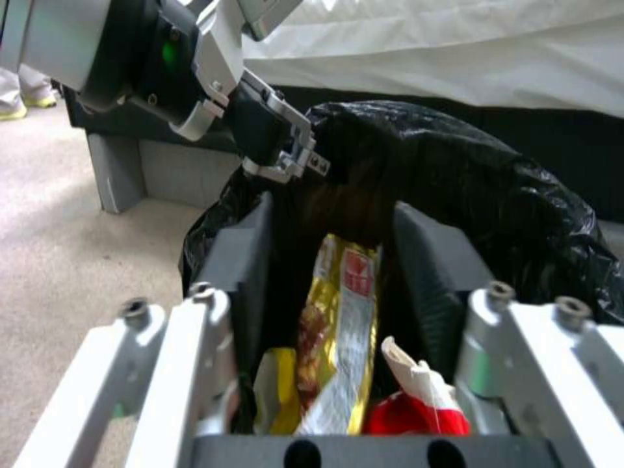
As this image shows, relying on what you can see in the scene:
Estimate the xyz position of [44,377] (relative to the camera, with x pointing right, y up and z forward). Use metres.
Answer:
(-0.366, -0.147, 0.430)

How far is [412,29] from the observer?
0.433 m

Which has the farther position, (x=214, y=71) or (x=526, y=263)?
(x=526, y=263)

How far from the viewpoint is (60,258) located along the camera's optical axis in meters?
0.637

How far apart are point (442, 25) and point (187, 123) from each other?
39.0 centimetres

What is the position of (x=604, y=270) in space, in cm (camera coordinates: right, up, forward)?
(18.6, -1.7, 19.6)

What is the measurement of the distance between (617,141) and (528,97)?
13.6cm

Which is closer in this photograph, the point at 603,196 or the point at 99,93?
the point at 99,93

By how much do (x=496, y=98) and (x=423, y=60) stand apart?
0.385 feet

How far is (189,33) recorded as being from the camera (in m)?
0.153

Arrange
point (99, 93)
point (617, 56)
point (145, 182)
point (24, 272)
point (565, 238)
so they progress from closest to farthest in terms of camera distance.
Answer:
point (99, 93) < point (565, 238) < point (617, 56) < point (24, 272) < point (145, 182)

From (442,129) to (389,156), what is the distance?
1.61 inches

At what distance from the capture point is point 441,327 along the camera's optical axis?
0.283 ft

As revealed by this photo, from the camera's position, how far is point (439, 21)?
42.1 centimetres

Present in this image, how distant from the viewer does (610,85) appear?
411 millimetres

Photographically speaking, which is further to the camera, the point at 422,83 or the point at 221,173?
the point at 221,173

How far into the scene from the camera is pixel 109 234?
2.328 feet

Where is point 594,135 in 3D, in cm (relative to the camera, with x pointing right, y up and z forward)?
(41.1, 10.9, 44.9)

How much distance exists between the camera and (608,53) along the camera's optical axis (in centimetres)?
39.9

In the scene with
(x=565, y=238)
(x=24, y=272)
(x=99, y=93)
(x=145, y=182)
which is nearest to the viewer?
(x=99, y=93)

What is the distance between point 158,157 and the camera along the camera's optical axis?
790 millimetres

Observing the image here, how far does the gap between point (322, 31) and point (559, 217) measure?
37.1 cm

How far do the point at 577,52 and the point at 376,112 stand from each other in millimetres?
376
